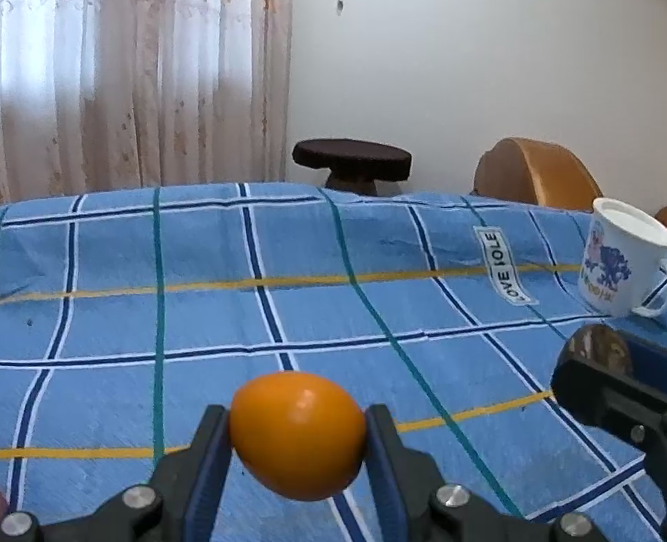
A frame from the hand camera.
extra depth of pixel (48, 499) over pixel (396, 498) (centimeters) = 6
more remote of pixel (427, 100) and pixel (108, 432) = pixel (427, 100)
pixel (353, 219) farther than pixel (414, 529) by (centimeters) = 30
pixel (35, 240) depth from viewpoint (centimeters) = 30
